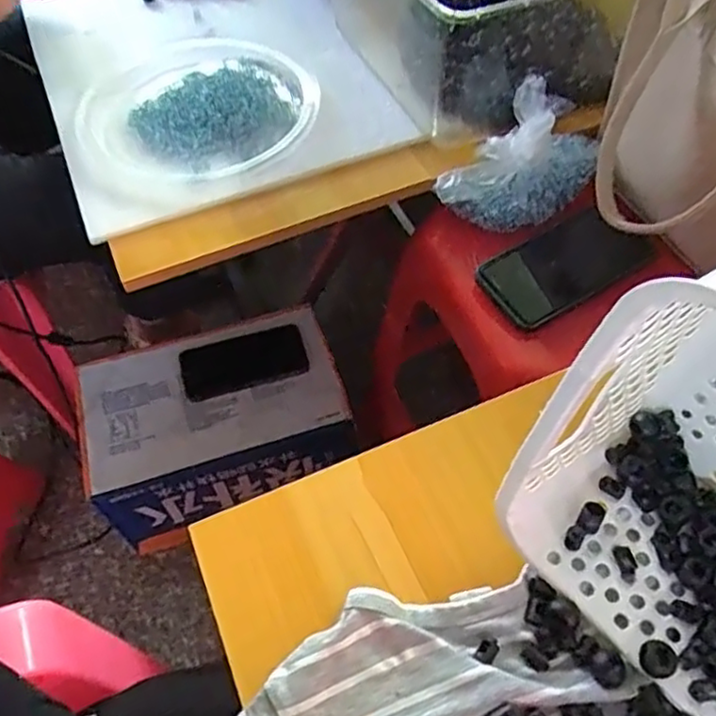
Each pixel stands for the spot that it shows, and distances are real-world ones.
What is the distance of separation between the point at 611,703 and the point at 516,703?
1.90 inches

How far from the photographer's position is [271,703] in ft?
1.093

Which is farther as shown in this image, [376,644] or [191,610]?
[191,610]

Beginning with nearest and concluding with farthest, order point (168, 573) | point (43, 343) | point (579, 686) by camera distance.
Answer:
1. point (579, 686)
2. point (43, 343)
3. point (168, 573)

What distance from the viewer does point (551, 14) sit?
2.342 ft

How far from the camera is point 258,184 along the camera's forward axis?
2.011 ft

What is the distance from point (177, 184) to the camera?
2.000 feet

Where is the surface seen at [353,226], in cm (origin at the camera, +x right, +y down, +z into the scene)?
(-0.6, -18.6, 92.5)

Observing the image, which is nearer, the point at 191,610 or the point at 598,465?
the point at 598,465

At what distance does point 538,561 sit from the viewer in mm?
364

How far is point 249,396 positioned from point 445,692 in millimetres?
581

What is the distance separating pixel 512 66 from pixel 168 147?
351mm

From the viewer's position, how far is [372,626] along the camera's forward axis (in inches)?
13.71

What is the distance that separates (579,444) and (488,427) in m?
0.071

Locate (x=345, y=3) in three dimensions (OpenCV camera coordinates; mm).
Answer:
(-15, -424, 781)

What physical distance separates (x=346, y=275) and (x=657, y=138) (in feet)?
1.692

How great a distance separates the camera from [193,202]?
60.0cm

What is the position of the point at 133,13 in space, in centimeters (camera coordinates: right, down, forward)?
(-27.4, -42.0, 79.7)

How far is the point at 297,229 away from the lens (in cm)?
60.4

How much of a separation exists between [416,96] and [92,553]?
746 mm

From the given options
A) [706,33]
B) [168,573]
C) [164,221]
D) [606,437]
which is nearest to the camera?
[606,437]

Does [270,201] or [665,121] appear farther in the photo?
[270,201]

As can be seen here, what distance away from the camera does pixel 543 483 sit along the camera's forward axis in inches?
14.63
